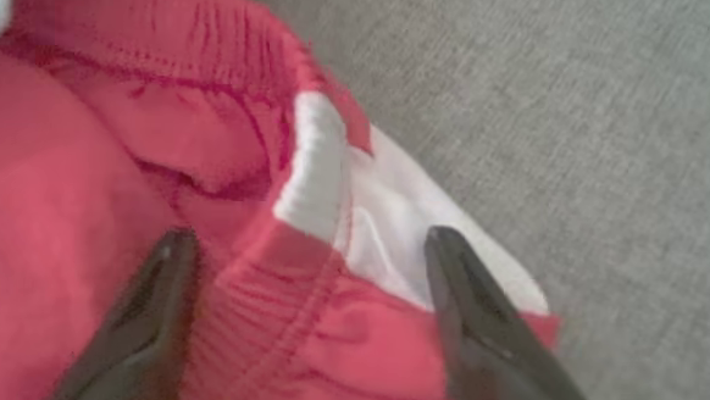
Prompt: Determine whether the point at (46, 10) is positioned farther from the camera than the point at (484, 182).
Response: No.

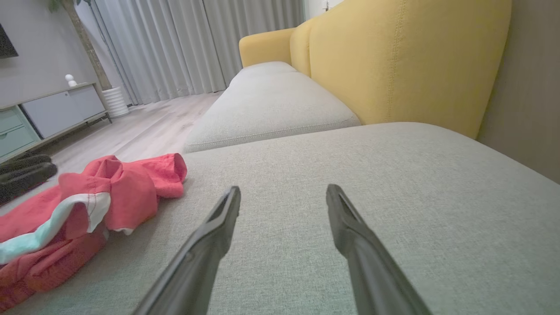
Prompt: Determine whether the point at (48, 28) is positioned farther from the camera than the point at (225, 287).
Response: Yes.

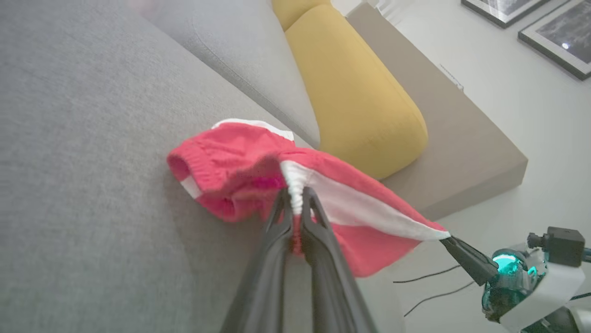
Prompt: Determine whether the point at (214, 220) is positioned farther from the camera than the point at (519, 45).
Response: No.

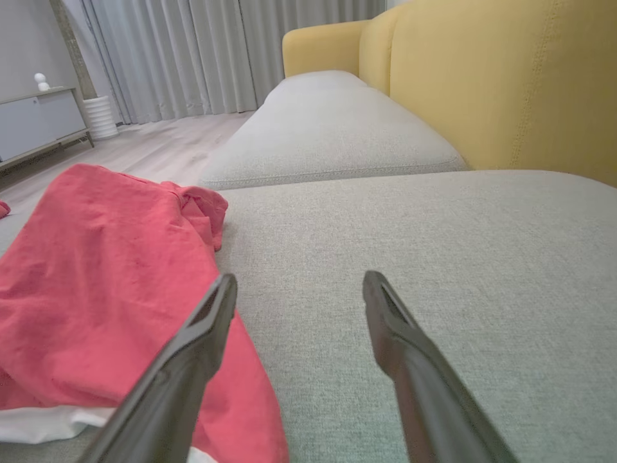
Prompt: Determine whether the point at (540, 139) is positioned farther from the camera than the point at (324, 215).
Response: Yes.

